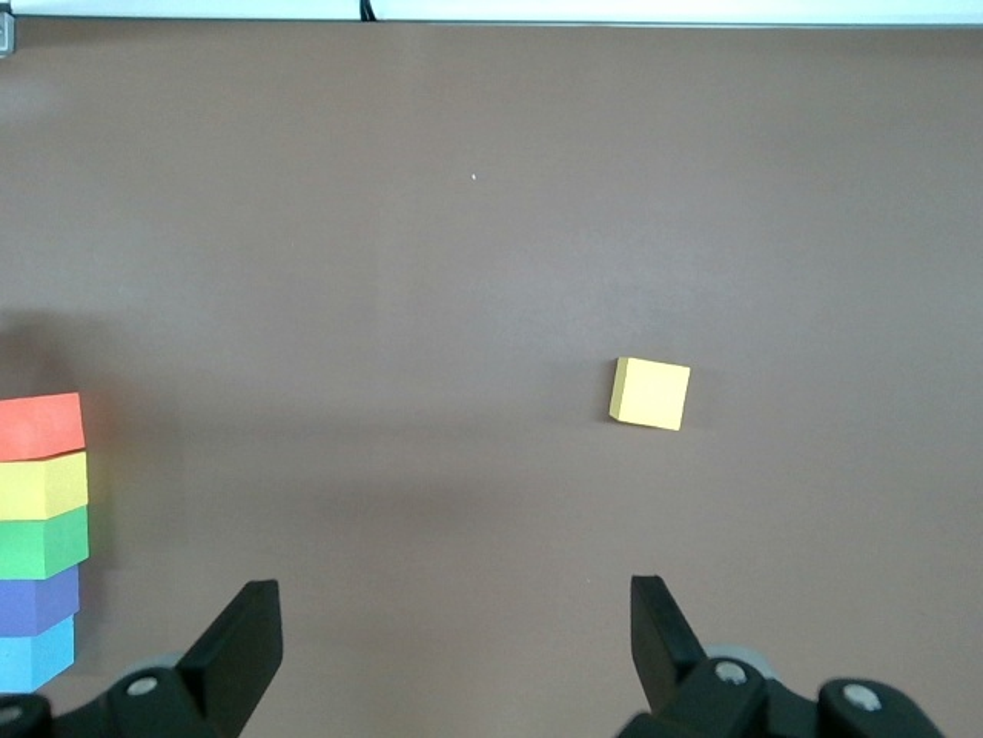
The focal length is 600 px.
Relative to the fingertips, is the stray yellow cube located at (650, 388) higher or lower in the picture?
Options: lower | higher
higher
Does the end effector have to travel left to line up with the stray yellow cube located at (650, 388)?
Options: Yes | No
No
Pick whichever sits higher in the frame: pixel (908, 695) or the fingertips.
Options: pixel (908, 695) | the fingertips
the fingertips
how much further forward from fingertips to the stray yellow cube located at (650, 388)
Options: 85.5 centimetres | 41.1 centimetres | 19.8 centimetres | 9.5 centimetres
41.1 centimetres
